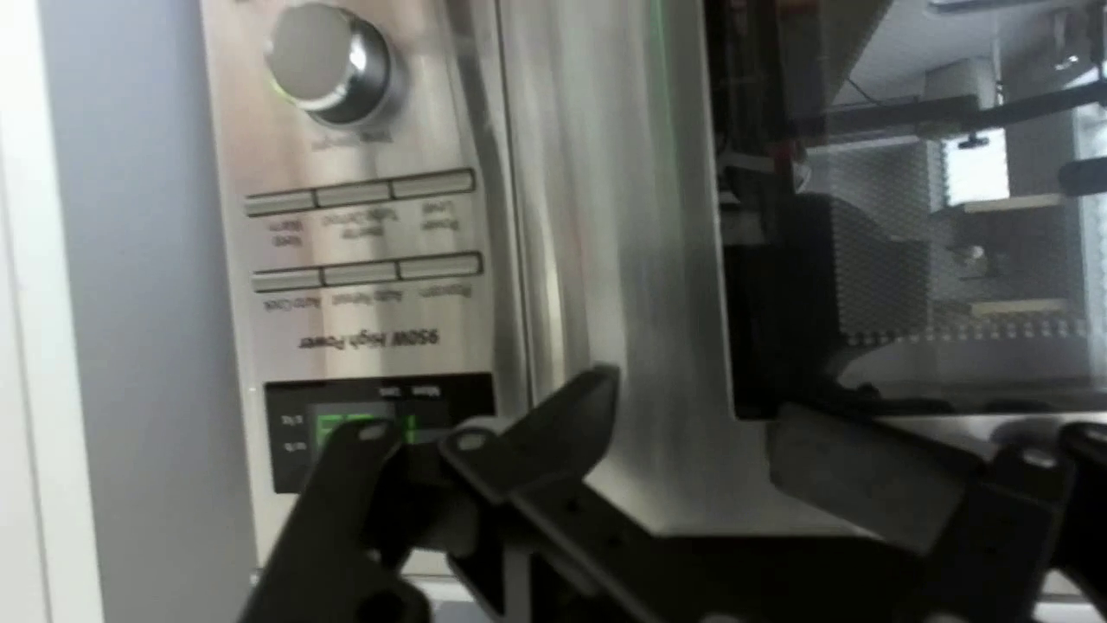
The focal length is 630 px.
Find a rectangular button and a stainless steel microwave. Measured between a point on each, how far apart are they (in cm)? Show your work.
Rectangular button: at (451, 183), depth ≈ 15.9 cm
Stainless steel microwave: at (747, 197), depth ≈ 14.3 cm
Difference across the image ≈ 7.0 cm
Depth difference = 15.9 − 14.3 = 1.6 cm
Total distance = √(difference across the image² + depth difference²) = √(7.0² + 1.6²) = 7.2 cm
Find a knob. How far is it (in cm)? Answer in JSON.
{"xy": [332, 59], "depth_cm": 15.2}
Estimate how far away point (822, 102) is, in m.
0.140
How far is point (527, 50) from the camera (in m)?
0.151
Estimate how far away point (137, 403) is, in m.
0.192
